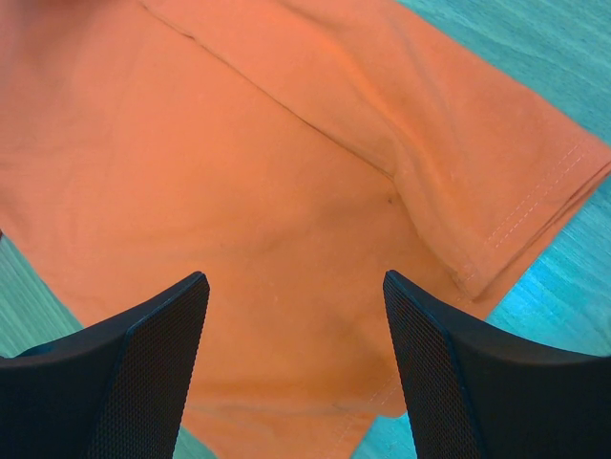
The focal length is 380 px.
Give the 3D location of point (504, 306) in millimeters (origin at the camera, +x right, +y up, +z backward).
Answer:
(117, -44, -223)

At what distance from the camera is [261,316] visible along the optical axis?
27.0 centimetres

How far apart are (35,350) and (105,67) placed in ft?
1.021

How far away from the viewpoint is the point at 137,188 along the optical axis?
1.000ft

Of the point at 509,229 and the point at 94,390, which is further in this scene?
the point at 509,229

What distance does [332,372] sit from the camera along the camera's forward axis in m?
0.253

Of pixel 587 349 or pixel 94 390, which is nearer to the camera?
pixel 94 390

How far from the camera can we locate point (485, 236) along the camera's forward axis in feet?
0.708

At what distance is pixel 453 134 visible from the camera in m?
0.223

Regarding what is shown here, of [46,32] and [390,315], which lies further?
[46,32]

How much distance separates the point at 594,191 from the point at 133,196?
1.039ft

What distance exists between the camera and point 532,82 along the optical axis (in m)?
0.218

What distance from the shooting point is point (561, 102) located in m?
0.213

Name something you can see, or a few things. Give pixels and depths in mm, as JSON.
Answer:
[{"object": "fabric", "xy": [287, 211], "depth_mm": 264}, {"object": "sleeve", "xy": [516, 191], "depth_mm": 214}]

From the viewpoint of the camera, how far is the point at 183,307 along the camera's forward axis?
12.3 centimetres

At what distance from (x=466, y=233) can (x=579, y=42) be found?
12.5 cm

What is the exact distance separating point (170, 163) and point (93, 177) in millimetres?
80

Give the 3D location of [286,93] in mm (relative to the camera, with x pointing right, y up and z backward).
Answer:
(-14, 97, -263)
